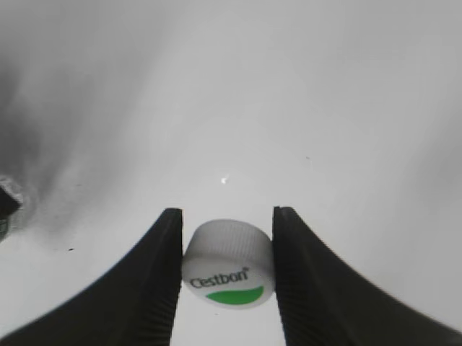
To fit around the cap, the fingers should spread one inch.
